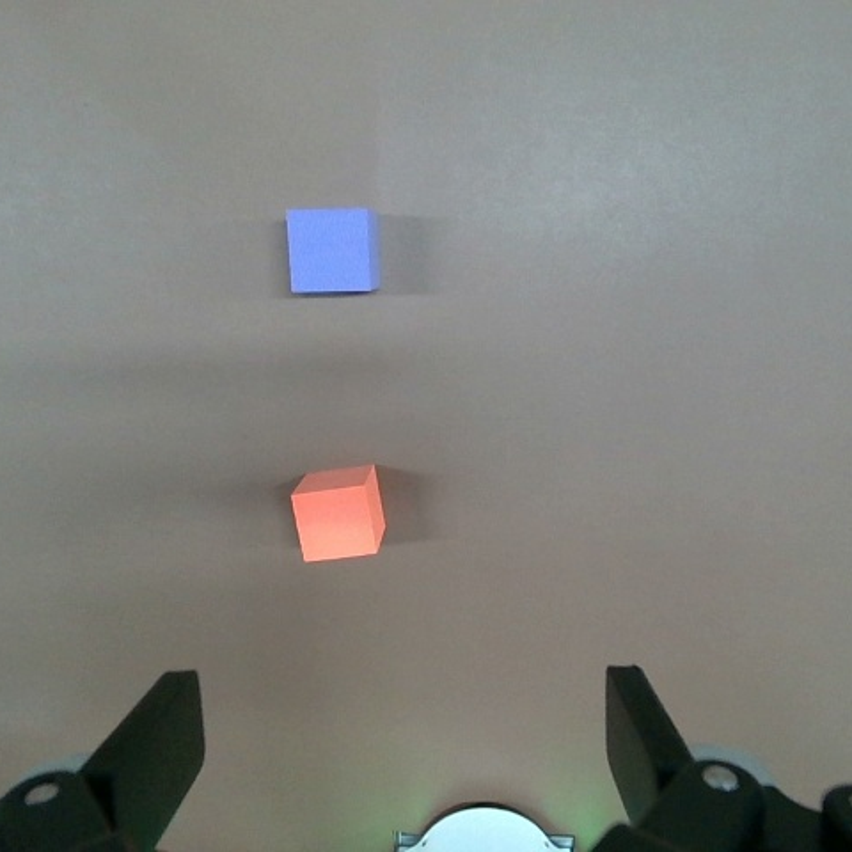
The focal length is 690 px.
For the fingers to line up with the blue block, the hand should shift 7.2 centimetres to the left.
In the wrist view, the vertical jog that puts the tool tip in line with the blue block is 15.5 centimetres up.
